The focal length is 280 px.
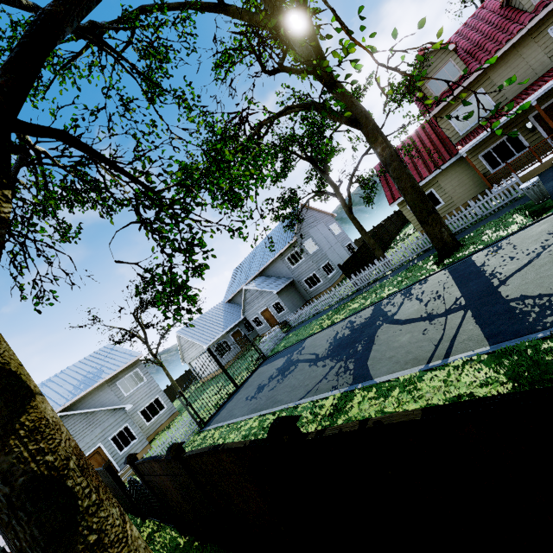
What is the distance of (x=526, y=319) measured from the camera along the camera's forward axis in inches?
239

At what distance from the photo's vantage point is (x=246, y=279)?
1315 inches

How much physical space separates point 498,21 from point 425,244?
12.4 meters

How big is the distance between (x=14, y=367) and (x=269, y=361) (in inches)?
746

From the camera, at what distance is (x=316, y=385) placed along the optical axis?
34.7 ft

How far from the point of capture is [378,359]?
902 centimetres

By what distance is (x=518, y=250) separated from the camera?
9.11 m

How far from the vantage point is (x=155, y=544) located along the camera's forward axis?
25.3 ft

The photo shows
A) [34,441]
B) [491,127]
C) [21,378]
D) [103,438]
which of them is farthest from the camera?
[103,438]

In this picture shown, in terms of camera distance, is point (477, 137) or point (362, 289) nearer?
point (477, 137)

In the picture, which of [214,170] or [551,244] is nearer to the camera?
[551,244]

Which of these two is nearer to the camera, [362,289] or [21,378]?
[21,378]

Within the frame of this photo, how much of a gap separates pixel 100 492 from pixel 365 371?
329 inches

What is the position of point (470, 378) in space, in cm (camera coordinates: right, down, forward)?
(395, 208, 562)

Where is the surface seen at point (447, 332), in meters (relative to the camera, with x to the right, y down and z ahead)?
(4.77, 1.56, 7.73)

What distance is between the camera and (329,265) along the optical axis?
29250mm

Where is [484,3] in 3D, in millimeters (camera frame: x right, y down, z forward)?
(12624, -16561, 16797)

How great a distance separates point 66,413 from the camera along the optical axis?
1784 cm

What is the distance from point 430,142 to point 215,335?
2623cm

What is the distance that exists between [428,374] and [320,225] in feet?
88.5

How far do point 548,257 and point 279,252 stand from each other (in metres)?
22.4

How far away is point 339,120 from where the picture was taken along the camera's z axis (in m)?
13.3

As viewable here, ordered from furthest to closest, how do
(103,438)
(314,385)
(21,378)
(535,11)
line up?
1. (103,438)
2. (535,11)
3. (314,385)
4. (21,378)
